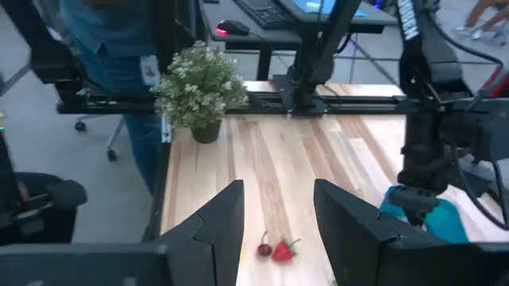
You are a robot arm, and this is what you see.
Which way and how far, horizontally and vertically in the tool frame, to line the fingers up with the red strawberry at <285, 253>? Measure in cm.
3.8 cm right, then 26.3 cm down
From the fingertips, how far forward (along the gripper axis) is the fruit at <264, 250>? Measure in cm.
Around 24.1 cm
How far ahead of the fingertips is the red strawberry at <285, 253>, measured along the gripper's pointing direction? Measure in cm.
Around 24.1 cm
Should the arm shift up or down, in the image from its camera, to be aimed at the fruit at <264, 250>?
Down
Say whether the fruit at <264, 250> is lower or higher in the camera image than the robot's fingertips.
Lower
